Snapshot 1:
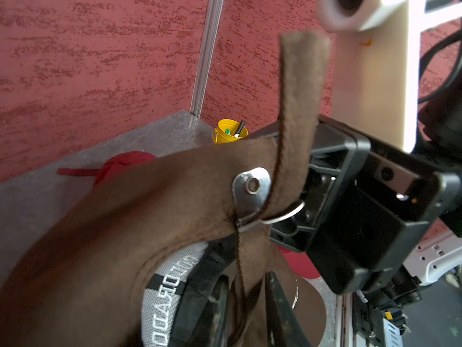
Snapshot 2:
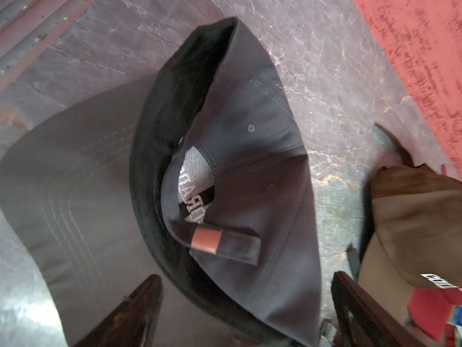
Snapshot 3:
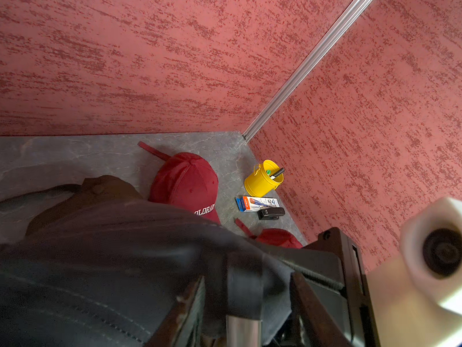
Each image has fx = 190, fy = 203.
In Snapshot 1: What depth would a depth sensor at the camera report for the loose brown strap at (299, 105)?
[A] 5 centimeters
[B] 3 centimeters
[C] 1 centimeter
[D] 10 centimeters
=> A
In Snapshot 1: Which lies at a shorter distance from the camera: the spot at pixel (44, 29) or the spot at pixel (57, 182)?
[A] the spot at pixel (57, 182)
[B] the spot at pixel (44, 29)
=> B
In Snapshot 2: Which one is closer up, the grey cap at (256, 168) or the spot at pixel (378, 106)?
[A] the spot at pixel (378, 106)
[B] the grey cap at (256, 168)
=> B
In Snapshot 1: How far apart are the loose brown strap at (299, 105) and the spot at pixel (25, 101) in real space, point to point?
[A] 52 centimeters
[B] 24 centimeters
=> A
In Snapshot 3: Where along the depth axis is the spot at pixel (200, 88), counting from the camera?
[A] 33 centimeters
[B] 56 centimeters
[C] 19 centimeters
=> B
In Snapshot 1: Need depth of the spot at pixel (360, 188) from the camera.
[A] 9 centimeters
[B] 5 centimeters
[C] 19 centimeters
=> A
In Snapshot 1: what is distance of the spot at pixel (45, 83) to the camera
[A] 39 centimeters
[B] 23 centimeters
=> A
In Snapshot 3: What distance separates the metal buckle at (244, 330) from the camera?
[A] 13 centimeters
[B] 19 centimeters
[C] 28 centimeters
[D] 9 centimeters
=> D
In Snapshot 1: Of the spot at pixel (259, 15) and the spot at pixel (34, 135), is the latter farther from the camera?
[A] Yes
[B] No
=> B
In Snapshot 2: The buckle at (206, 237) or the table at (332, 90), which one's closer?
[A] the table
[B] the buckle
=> B
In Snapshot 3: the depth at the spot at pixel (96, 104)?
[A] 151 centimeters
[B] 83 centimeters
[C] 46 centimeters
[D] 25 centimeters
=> C
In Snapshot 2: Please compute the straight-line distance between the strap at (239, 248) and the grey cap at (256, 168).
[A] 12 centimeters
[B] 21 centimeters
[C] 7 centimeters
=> C
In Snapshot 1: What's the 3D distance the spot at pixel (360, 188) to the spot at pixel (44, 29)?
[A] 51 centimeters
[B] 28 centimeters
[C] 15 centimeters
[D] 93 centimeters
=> A
